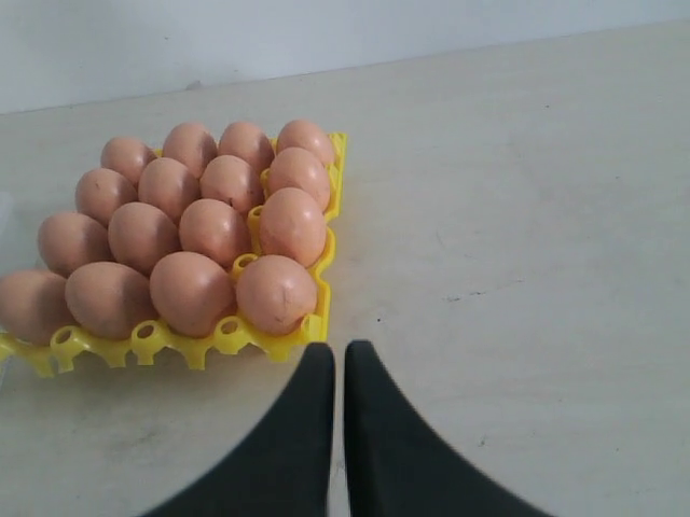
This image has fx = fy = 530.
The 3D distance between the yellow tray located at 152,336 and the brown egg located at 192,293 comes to 3.1 cm.
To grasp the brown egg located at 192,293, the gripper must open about 4.1 cm.
